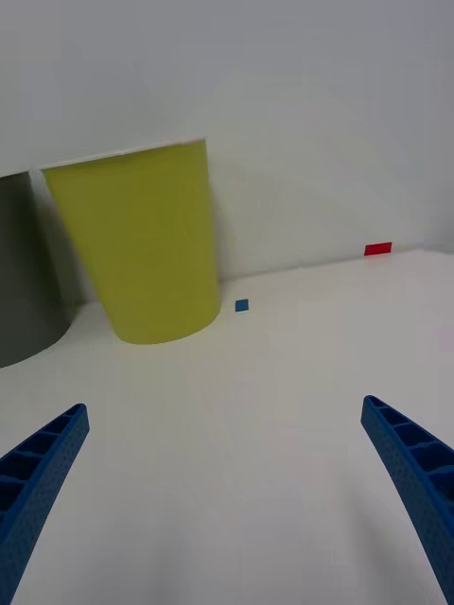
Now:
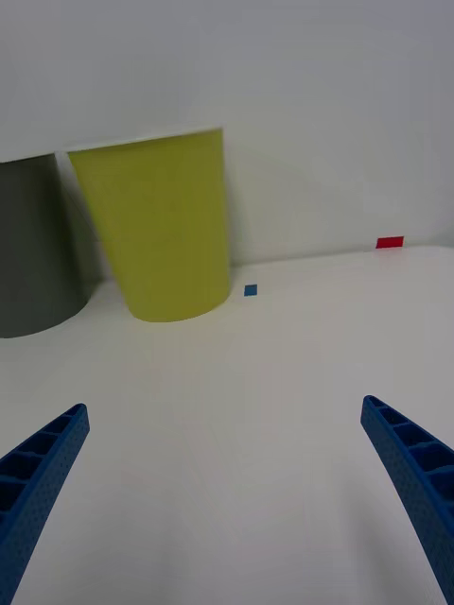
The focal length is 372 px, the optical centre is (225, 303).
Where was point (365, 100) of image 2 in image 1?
[348, 107]
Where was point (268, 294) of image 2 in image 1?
[260, 308]
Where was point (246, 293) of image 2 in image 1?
[237, 308]
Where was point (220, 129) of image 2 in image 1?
[203, 141]
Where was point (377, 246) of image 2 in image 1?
[366, 253]
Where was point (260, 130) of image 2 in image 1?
[243, 141]
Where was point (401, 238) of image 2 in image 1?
[389, 244]
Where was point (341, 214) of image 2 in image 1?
[330, 222]
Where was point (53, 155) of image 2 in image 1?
[27, 173]
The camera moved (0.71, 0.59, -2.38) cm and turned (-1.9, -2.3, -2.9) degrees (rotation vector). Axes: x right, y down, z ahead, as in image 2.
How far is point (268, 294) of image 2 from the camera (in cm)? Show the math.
In image 1: (260, 308)
Lens distortion: small
With the camera's turn undone = (260, 308) rotated by (1.9, 2.3, 2.9) degrees = (275, 298)
Shift in x = 275 - 268 = 7 px, too small to triangulate
Depth ≈ 54.1 cm
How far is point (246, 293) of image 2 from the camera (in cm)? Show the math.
In image 1: (237, 308)
Lens distortion: small
With the camera's turn undone = (237, 308) rotated by (1.9, 2.3, 2.9) degrees = (252, 297)
Shift in x = 252 - 246 = 6 px, too small to triangulate
Depth ≈ 55.1 cm
